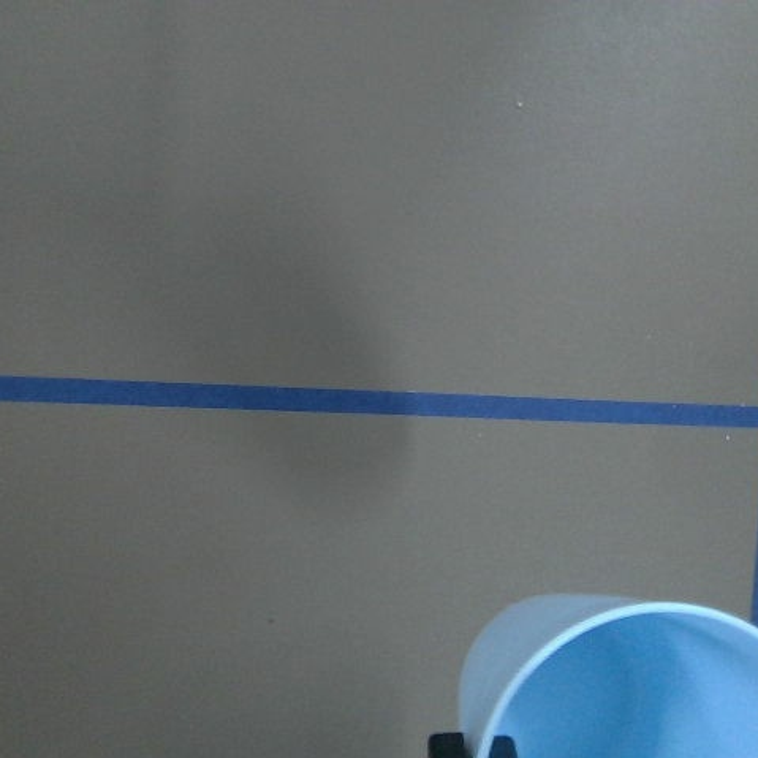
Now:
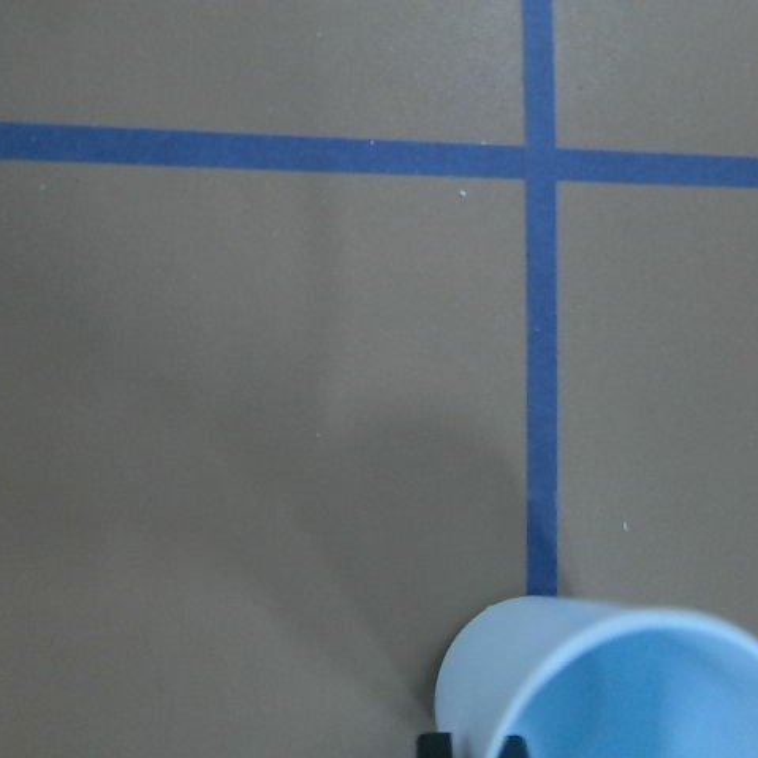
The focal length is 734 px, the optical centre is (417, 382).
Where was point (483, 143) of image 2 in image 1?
[742, 405]
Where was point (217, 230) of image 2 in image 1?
[579, 461]
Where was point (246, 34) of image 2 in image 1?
[605, 338]
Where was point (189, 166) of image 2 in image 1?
[566, 422]
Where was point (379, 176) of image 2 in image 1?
[677, 427]
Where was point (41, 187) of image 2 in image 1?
[481, 435]
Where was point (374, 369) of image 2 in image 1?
[665, 548]
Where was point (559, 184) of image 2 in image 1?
out of view
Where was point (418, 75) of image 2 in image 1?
[706, 362]
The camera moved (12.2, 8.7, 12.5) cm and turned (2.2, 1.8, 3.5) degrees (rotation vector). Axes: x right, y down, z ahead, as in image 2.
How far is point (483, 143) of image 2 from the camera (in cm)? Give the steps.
Match in image 1: (742, 405)
Lens distortion: small
Corrected for the turn = (742, 405) rotated by (-2.2, -1.8, -3.5) degrees = (717, 414)
Shift in y = 414 - 143 = 271 px
Pixels from centre = 414 - 382 = 32 px
Depth = (focal length * move down - pixels from centre * move ahead) / shift = (734 * 8.7 - 32 * 12.5) / 271 = (6385.8 - 400) / 271 = 5985.8 / 271 = 22.1 cm
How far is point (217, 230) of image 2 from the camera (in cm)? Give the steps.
Match in image 1: (579, 461)
Lens distortion: small
Corrected for the turn = (579, 461) rotated by (-2.2, -1.8, -3.5) degrees = (561, 480)
Shift in x = 561 - 217 = 344 px
Pixels from centre = 561 - 417 = 144 px
Depth = (focal length * move right - pixels from centre * move ahead) / shift = (734 * 12.2 - 144 * 12.5) / 344 = (8954.8 - 1800) / 344 = 7154.8 / 344 = 20.8 cm
